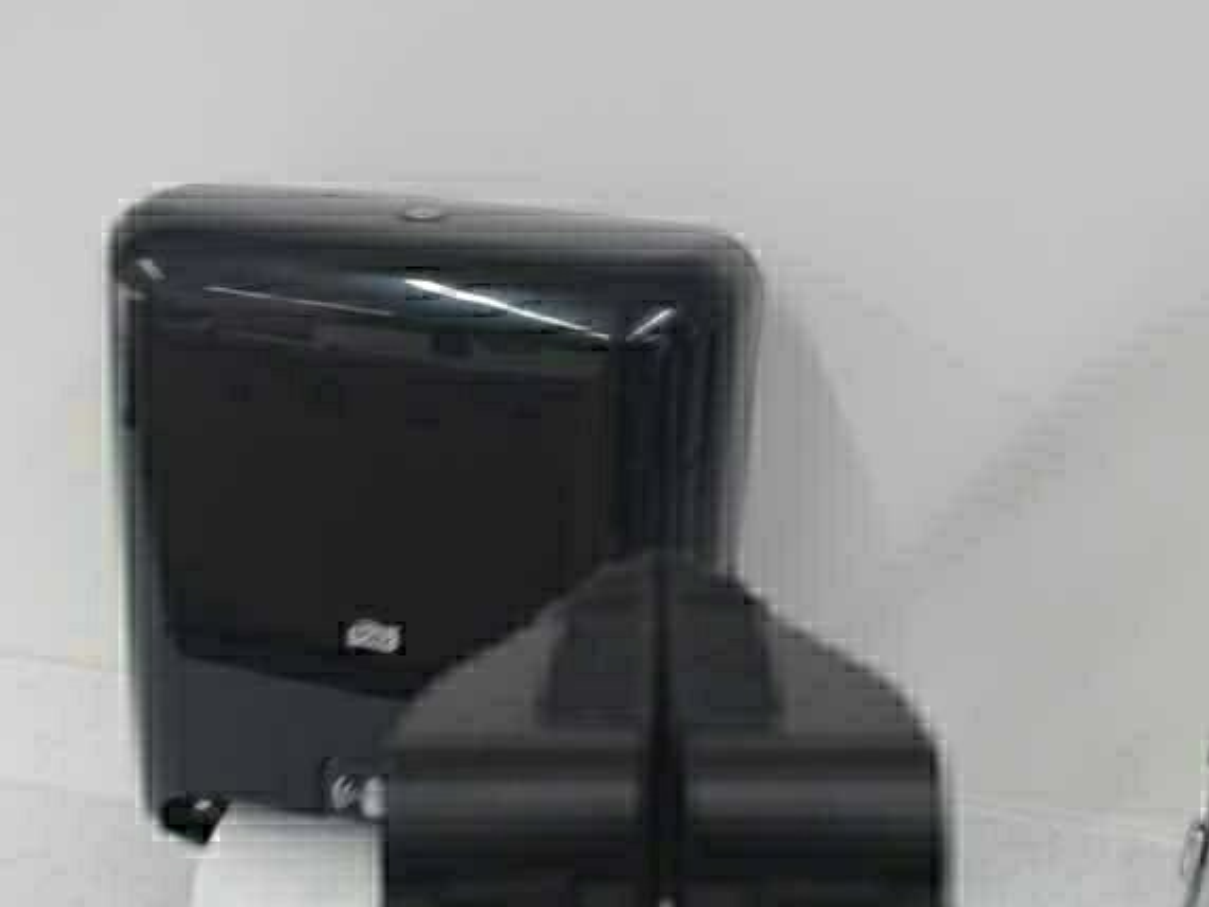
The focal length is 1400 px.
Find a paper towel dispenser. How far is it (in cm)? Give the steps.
Location: (406, 409)
Endpoints: (123, 510), (738, 500)
Apparent span = √((738 − 123)² + (510 − 500)²) = 615 px
Real span ≈ 29.7 cm
Distance = focal length × real span ÷ apparent span = 1400 × 29.7 ÷ 615 = 67.6 cm
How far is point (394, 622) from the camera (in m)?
0.657
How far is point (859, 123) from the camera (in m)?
0.718
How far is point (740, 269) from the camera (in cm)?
65.5
